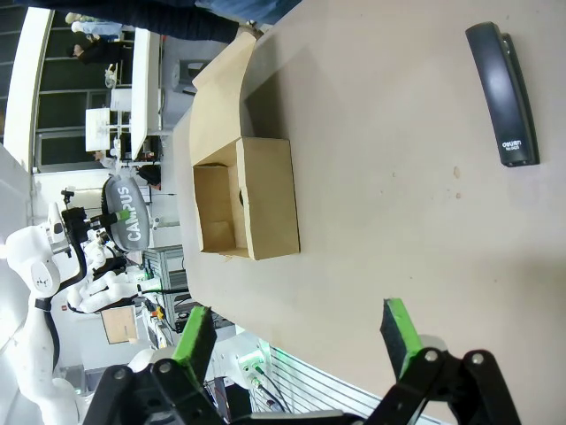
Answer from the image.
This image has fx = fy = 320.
which one is more distant the point at 395,57 or the pouch at 133,233 pouch at 133,233
How much farther into the scene does the point at 424,333 lie than the point at 462,226, in cm? Number only. 4.4
What's the as-the-crow-flies distance from the point at 112,147 to the pouch at 133,233, in cm? Number only. 419.8
